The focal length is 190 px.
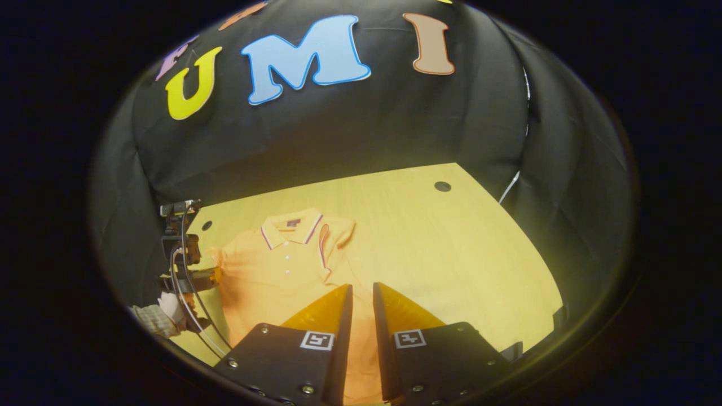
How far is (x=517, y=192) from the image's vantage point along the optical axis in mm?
511

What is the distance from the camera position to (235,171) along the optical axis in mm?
538

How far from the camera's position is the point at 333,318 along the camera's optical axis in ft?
0.29

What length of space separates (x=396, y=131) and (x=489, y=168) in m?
0.41

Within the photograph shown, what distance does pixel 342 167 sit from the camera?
60.6cm

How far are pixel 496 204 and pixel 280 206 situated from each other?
26.60 inches

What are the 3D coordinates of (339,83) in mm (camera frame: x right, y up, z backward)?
(-61, 383, -382)

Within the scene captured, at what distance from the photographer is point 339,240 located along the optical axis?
1.271ft

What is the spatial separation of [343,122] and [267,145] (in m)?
0.25

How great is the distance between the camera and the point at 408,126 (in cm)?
51.3

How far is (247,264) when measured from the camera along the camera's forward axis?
14.25 inches

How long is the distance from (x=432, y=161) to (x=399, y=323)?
2.174ft

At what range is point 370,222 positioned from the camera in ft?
1.49

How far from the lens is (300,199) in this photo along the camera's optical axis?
1.878 feet

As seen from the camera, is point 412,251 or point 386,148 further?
point 386,148

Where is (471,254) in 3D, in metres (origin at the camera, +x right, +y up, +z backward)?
(0.236, -0.113, -0.327)

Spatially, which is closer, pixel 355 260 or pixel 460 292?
pixel 460 292

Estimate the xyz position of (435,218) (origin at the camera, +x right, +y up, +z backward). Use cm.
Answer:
(18.8, -3.1, -43.3)

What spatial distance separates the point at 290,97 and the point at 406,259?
1.820 feet

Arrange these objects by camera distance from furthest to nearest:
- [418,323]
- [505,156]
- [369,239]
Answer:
[505,156] → [369,239] → [418,323]

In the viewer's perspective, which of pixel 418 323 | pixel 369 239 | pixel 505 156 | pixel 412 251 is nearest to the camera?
pixel 418 323

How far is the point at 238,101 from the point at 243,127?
102mm

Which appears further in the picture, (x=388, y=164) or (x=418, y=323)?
(x=388, y=164)
